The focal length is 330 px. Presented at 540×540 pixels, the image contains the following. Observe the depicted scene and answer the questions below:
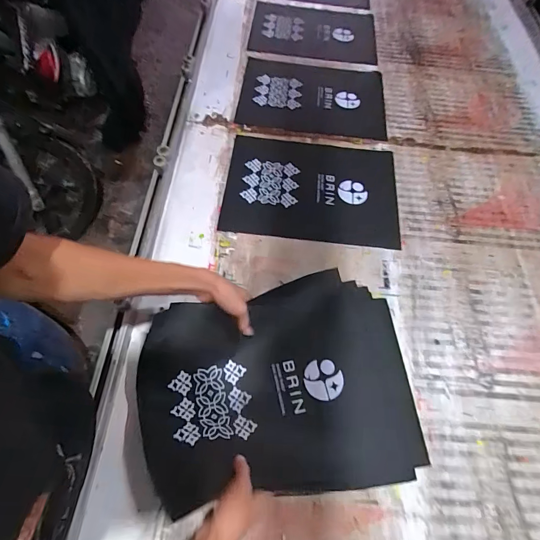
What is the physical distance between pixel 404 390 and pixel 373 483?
0.170m

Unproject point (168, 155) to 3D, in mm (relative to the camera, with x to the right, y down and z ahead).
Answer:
(-238, -270, 783)

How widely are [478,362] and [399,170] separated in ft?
1.683

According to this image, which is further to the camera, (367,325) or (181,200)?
(181,200)

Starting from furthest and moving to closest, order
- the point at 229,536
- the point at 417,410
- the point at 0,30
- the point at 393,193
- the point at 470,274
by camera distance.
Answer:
the point at 0,30, the point at 393,193, the point at 470,274, the point at 417,410, the point at 229,536

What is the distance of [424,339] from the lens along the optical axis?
68.4 cm

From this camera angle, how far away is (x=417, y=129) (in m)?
0.988

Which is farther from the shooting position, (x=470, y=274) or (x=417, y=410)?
(x=470, y=274)

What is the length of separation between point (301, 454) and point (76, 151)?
58.23 inches

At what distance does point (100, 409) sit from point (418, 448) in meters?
0.554

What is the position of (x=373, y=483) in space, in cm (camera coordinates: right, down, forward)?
(17.1, 35.3, 55.1)

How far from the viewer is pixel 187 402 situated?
0.582m

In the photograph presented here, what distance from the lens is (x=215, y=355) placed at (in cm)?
60.2

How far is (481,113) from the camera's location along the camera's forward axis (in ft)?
3.438

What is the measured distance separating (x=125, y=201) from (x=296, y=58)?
1.071 m

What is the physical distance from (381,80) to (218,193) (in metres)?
0.692

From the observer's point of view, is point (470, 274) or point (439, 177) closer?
point (470, 274)

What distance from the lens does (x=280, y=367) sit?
626 millimetres

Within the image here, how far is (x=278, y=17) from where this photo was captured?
118.4cm

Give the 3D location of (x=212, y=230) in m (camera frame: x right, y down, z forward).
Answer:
(-0.132, -0.092, 0.766)

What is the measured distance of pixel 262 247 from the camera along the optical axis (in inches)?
29.90

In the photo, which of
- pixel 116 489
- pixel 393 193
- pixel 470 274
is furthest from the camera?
pixel 393 193

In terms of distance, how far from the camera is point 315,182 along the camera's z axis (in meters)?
0.856
